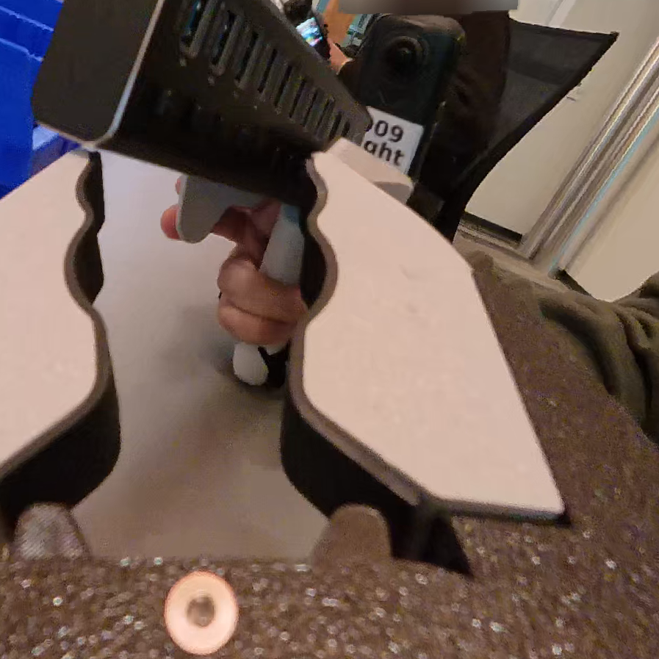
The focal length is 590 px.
**Question:** Estimate the camera's range to the spot at pixel column 390, row 485. Round it.
**Answer:** Roughly 7 centimetres.

**Question:** Which object, the spot at pixel column 545, row 381 or the spot at pixel column 505, row 175, has more distance to the camera?
**Answer:** I'd go with the spot at pixel column 505, row 175.

**Question:** From the camera's point of view, is the spot at pixel column 109, row 369 more than 5 centimetres away? Reply YES or NO.
**Answer:** YES

**Question:** Check if the spot at pixel column 179, row 477 is closer to camera than the spot at pixel column 505, row 184. Reply YES or NO.
**Answer:** YES

**Question:** distance from camera to the spot at pixel column 239, row 208? Round it.
**Answer:** Estimated at 28 centimetres.

